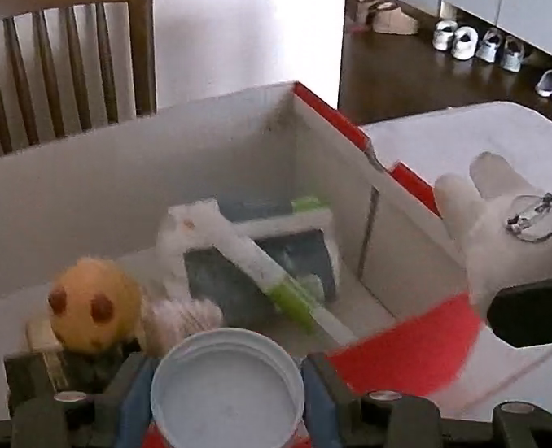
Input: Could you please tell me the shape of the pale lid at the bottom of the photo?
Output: Round, like a disc.
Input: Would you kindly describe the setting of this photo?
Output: It looks like a room in a home, with a wooden chair and some shoes on the floor in the background.
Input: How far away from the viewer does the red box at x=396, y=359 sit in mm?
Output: 281
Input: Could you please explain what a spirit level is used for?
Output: A spirit level is used to check whether a surface is perfectly horizontal or vertical.
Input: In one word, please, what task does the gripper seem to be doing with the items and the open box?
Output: Packing
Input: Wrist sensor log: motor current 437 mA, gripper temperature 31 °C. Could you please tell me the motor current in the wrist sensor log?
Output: The motor current is 437 mA.
